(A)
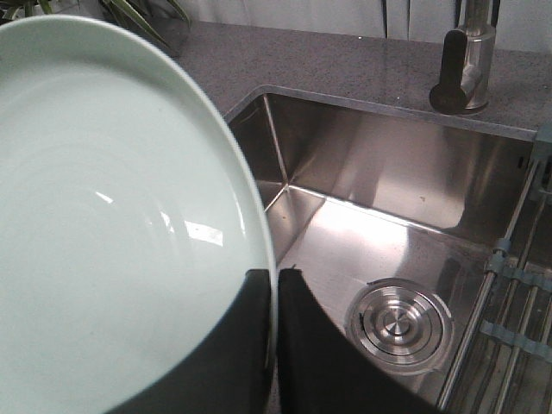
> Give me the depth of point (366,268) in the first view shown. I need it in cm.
About 63.0 cm.
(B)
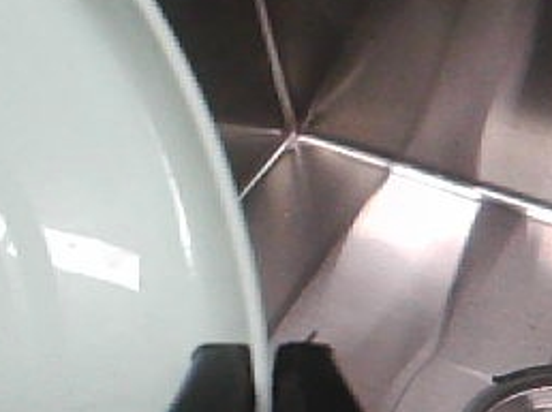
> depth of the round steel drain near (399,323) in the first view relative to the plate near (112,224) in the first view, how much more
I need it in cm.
About 41.4 cm.
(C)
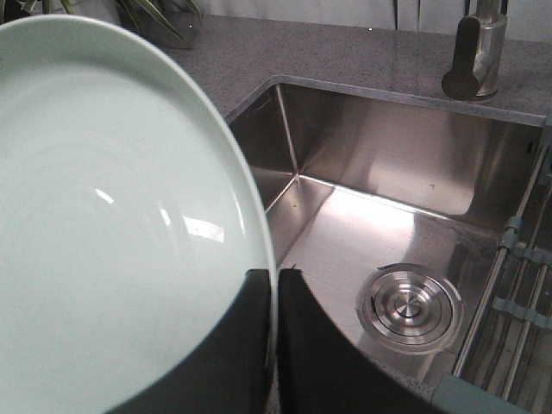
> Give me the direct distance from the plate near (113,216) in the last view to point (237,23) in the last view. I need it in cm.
About 79.1 cm.
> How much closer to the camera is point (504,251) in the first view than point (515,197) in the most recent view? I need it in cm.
19.0 cm.
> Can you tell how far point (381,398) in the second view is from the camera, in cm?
About 62.6 cm.
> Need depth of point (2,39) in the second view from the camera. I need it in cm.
About 15.0 cm.
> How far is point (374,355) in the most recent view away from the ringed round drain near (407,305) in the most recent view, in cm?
About 8.4 cm.
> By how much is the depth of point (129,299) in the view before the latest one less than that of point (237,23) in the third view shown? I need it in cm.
71.9 cm.
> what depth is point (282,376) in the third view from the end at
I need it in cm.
About 9.1 cm.
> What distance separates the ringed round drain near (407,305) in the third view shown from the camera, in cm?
About 58.1 cm.
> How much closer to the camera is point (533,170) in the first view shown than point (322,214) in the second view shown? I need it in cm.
26.6 cm.
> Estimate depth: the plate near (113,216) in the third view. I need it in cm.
About 15.4 cm.
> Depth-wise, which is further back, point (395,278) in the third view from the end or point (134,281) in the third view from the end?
Point (395,278) in the third view from the end.
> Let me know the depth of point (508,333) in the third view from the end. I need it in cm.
About 37.1 cm.
